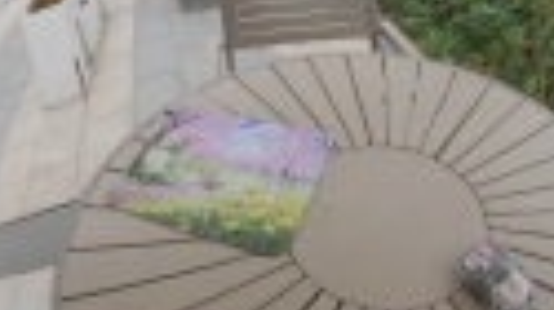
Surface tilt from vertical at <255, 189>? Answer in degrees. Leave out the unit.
89

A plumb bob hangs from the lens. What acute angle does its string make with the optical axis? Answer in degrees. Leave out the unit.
49

